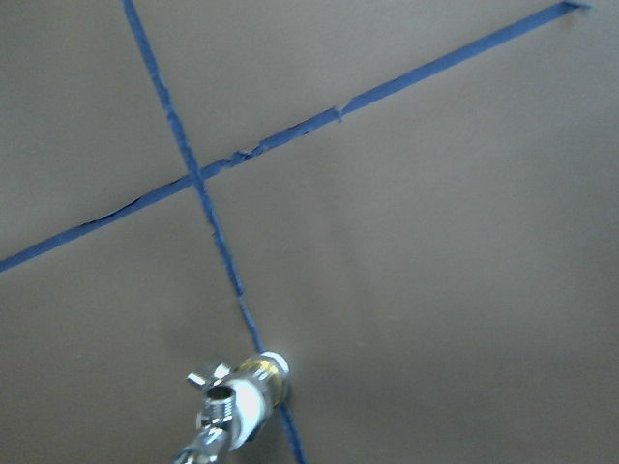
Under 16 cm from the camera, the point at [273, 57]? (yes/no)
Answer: no
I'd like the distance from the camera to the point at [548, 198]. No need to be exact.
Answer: The camera is 33 cm from the point at [548, 198].
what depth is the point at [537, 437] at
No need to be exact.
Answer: Roughly 33 cm from the viewpoint.
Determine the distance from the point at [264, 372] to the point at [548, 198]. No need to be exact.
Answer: It comes to 24 cm.
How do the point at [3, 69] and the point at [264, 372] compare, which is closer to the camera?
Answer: Closer: the point at [264, 372]
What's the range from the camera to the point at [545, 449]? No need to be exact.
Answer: I'd say 33 cm.
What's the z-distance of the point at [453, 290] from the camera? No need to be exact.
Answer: Around 34 cm.
